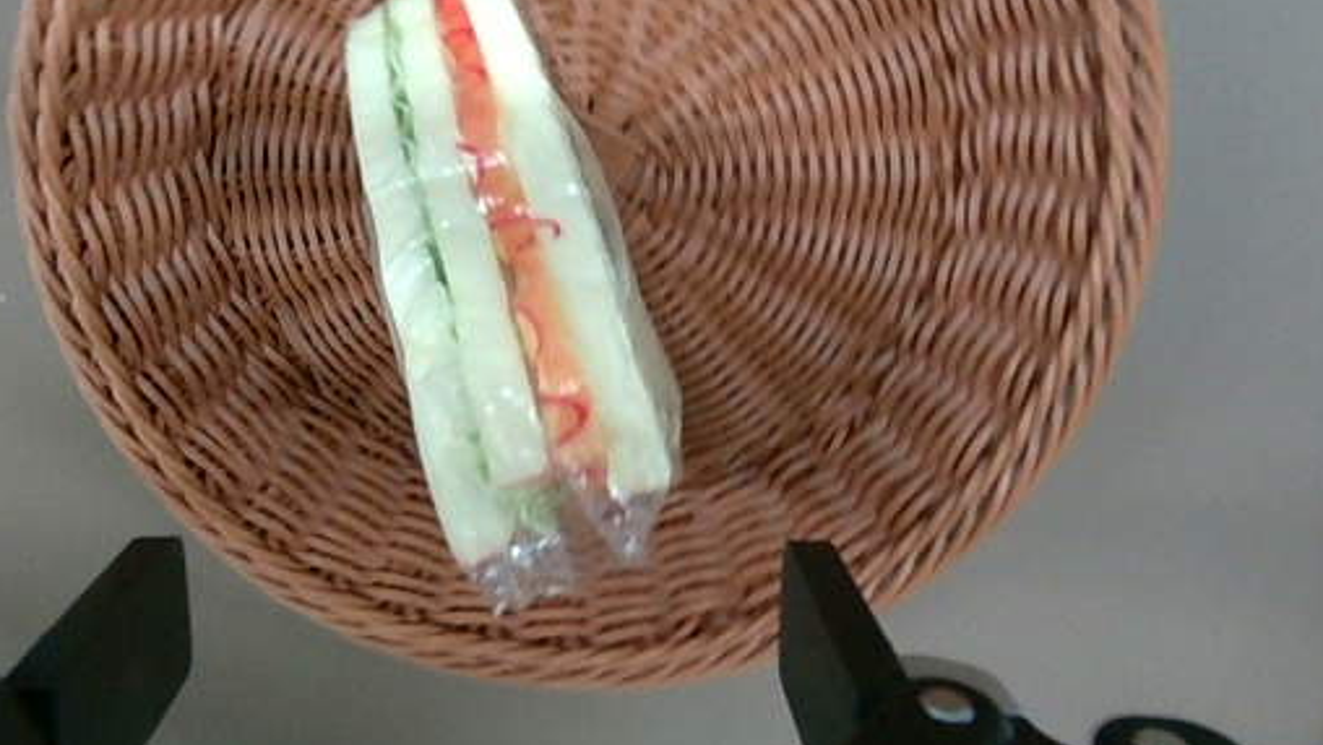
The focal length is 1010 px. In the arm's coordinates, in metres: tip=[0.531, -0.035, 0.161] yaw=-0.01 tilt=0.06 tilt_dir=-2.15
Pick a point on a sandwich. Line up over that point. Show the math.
Sandwich: at (496, 300)
Where the gripper would land: (510, 457)
Error right in the image ~ -0.004 m
Error up in the image ~ 0.026 m
Image right, in the arm's axes = (cos(yaw), sin(yaw)) = (cos(-0.01), sin(-0.01)) = (1.000, -0.010)
Image up, in the arm's axes = (-sin(yaw), cos(yaw)) = (0.010, 1.000)
Move = error right * image right + error up * image up = -0.004 * (1.000, -0.010) + 0.026 * (0.010, 1.000) = (-0.004, 0.026) m
Target = tip + move = (0.531, -0.035) + (-0.004, 0.026) = (0.527, -0.009) m
Length of the move = sqrt((-0.004)**2 + 0.026**2) = 0.026 m
Lined up before the move (within 0.02 m)? 0.026 >= 0.02, so no
